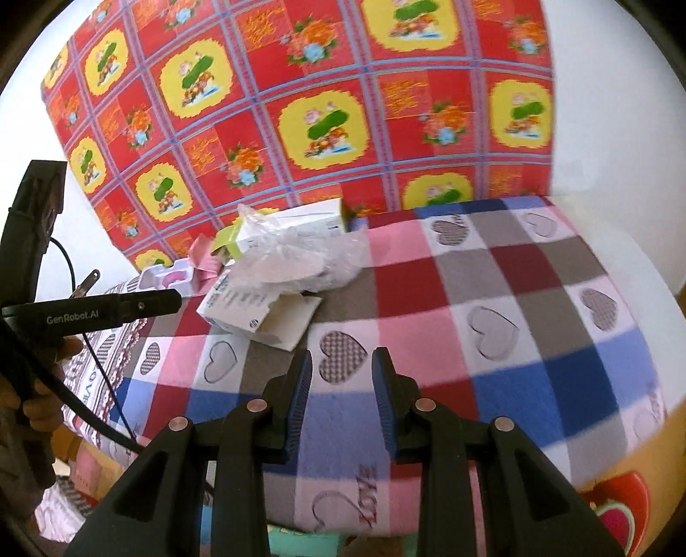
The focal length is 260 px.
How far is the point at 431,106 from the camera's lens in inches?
10.62

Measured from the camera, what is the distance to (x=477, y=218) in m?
0.326

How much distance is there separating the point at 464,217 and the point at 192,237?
462 millimetres

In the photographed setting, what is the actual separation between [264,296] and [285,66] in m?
0.287

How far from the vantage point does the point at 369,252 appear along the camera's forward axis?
0.334 meters

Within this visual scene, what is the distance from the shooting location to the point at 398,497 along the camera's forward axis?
14.4cm

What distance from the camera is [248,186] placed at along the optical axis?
363 millimetres

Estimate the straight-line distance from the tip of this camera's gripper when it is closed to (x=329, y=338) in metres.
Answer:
0.133

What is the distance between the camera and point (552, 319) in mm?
199

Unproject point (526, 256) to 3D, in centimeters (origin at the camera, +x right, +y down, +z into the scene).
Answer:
(21.8, -3.8, 26.0)

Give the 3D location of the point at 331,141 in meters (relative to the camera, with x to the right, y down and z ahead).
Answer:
(-0.017, -0.196, 0.315)

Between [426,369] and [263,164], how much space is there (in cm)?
33.3

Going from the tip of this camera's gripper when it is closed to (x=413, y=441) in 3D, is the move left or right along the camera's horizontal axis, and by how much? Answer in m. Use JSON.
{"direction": "right", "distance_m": 0.020}

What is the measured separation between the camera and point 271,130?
300 mm

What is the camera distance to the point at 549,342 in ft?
0.613

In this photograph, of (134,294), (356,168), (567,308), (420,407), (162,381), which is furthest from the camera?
(356,168)

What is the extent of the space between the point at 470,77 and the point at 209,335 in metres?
0.480

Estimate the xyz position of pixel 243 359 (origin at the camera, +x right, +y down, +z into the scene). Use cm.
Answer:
(-11.0, 7.9, 26.8)

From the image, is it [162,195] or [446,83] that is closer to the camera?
[446,83]

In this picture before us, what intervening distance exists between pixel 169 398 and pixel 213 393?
75 mm

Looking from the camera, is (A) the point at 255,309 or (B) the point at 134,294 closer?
(B) the point at 134,294

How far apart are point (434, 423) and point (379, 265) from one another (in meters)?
0.257

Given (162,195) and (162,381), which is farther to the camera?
(162,195)

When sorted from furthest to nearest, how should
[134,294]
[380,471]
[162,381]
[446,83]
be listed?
[162,381] → [446,83] → [380,471] → [134,294]

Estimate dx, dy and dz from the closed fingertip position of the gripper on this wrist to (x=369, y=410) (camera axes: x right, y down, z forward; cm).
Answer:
(2.0, 6.4, 7.1)

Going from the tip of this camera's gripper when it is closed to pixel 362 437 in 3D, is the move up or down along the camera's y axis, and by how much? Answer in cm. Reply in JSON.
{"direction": "down", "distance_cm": 8.2}

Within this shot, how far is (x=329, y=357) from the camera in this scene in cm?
24.5
